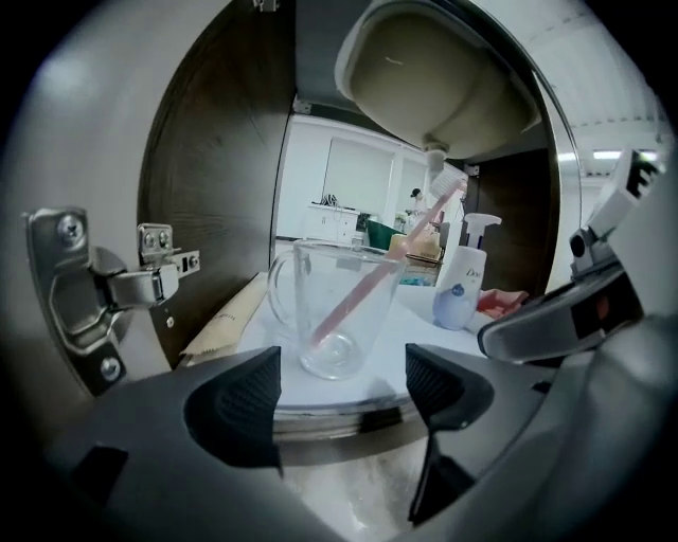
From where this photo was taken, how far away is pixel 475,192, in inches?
I'd estimate 20.6 inches.
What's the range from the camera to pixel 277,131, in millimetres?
Roughly 274 millimetres.
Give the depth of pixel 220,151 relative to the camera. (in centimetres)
Its depth is about 11.5 centimetres.
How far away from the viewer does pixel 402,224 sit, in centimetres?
Around 393.9 centimetres.
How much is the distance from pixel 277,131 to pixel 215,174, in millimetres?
I'd say 266 millimetres.
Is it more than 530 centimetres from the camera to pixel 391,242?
no
